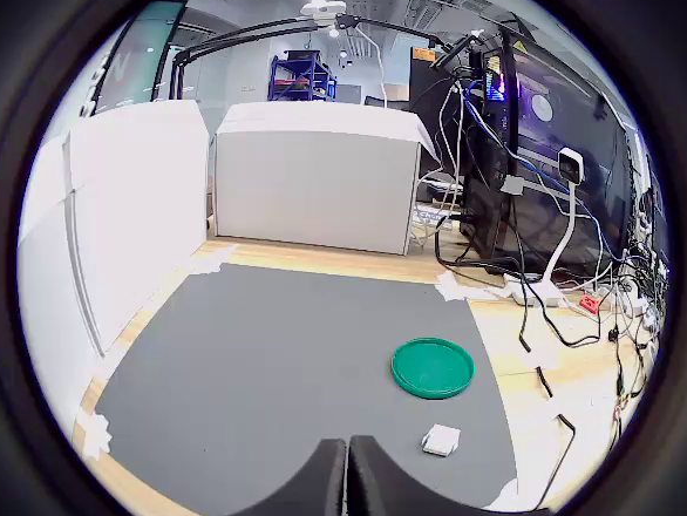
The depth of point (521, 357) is 31 cm.
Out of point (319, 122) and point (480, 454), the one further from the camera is point (319, 122).
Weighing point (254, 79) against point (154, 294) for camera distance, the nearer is point (154, 294).
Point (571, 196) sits 39 cm from the camera.
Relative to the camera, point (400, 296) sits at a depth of 43 cm.
